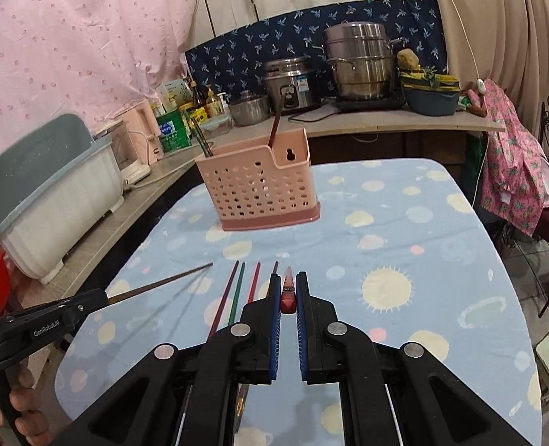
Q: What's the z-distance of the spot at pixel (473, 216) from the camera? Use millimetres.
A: 306 millimetres
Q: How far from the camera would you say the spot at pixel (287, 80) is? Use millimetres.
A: 922 millimetres
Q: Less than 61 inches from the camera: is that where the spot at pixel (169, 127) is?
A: yes
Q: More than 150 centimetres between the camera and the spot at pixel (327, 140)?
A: no
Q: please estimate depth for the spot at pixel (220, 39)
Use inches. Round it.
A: 42 inches
